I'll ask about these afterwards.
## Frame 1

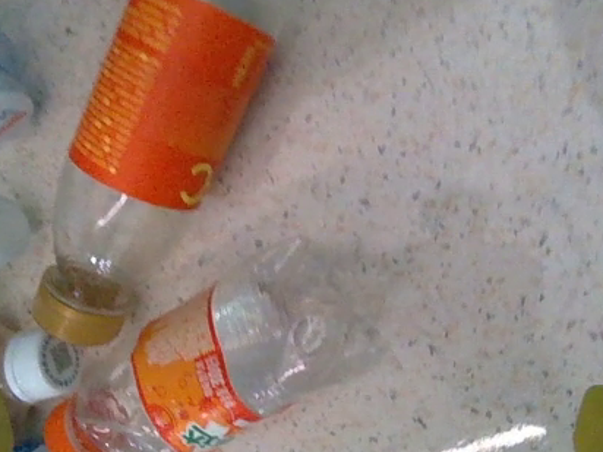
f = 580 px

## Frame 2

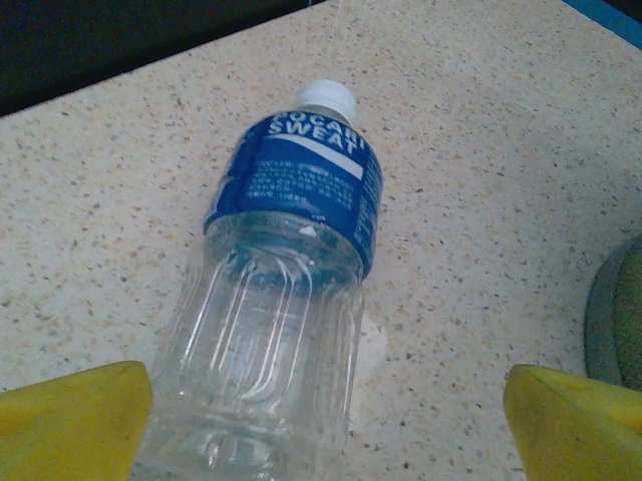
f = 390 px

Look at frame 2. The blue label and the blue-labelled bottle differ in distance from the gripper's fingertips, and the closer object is the blue-labelled bottle.
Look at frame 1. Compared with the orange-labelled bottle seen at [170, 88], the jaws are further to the right in the image.
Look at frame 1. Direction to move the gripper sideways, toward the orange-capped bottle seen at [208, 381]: left.
